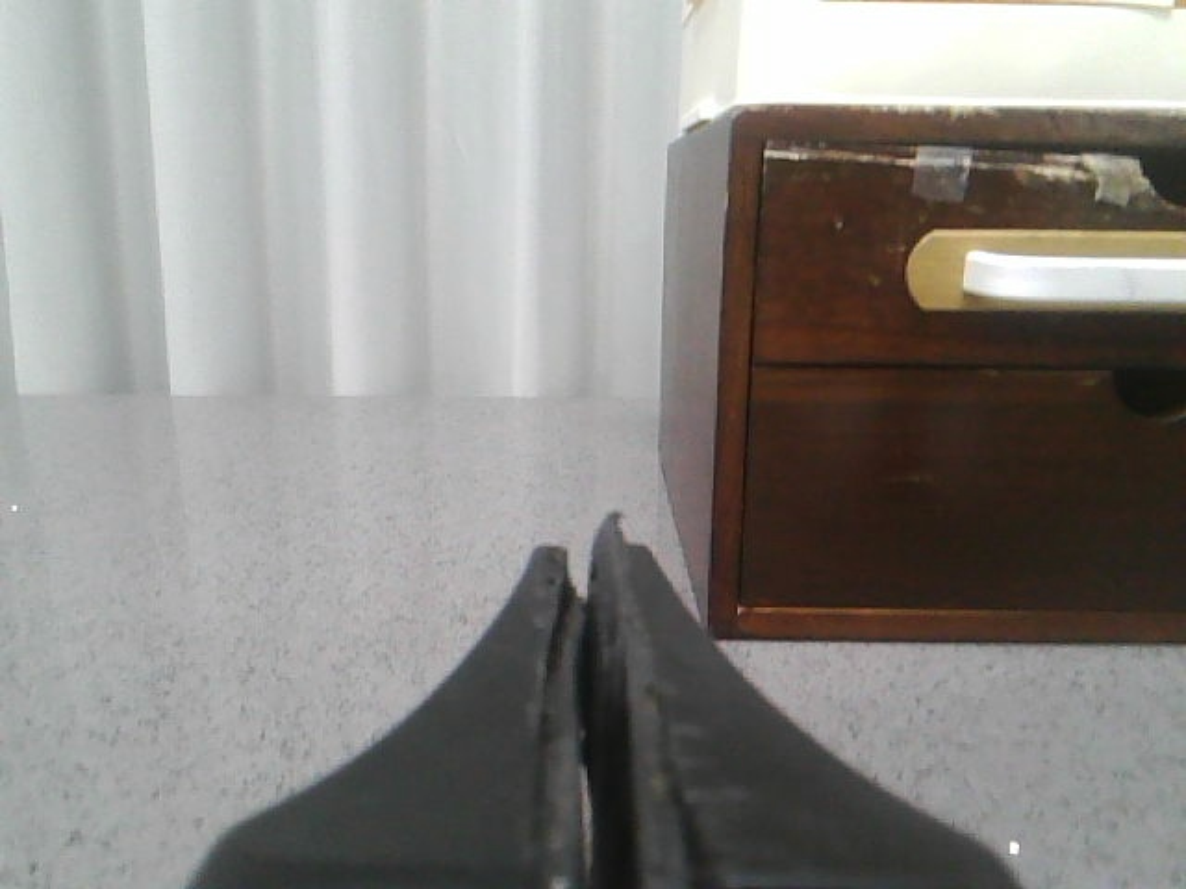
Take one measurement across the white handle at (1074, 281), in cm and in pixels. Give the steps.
Actual size ≈ 1.7 cm
Endpoints: (1074, 306), (1075, 256)
Size in pixels = √((1075 − 1074)² + (306 − 256)²) = 50 px
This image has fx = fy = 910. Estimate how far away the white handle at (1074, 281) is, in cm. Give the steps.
Distance from the camera = focal length × actual size / size in pixels = 910 × 1.7 / 50 = 30.9 cm
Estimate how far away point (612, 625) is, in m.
0.10
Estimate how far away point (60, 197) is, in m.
0.77
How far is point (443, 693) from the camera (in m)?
0.08
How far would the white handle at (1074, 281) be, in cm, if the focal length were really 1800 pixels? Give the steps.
Distance from the camera = focal length × actual size / size in pixels = 1800 × 1.7 / 50 = 61.2 cm
